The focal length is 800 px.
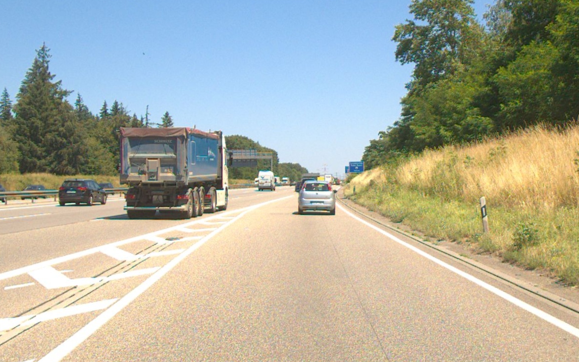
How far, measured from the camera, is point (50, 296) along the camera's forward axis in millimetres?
10212

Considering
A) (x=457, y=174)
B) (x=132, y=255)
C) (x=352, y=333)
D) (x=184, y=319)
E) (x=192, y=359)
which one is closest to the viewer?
(x=192, y=359)

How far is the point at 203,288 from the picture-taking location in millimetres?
10733

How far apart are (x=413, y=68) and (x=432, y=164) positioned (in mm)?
30508

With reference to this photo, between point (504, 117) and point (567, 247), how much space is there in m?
30.8

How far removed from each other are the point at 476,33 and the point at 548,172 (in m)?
47.3

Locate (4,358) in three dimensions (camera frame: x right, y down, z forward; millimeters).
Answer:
(-2358, 1398, 6729)

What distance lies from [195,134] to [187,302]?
22.5 metres

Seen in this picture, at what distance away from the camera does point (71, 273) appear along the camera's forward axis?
12.4 metres

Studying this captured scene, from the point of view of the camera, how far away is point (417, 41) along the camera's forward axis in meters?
63.5

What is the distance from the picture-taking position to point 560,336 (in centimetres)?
764

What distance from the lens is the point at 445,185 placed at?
3023cm

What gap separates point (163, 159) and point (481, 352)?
903 inches

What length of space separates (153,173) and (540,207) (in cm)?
1490

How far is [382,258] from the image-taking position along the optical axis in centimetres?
1481

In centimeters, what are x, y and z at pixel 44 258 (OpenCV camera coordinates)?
(-441, 133, 1461)

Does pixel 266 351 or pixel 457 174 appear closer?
pixel 266 351

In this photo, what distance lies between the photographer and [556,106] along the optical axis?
34002 millimetres

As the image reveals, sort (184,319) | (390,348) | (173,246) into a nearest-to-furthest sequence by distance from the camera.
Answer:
1. (390,348)
2. (184,319)
3. (173,246)

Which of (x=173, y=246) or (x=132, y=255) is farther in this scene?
(x=173, y=246)

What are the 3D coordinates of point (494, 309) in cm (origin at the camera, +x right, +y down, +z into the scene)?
(237, 141, 917)

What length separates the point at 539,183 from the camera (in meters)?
19.5

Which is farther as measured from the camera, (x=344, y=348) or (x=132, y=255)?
(x=132, y=255)
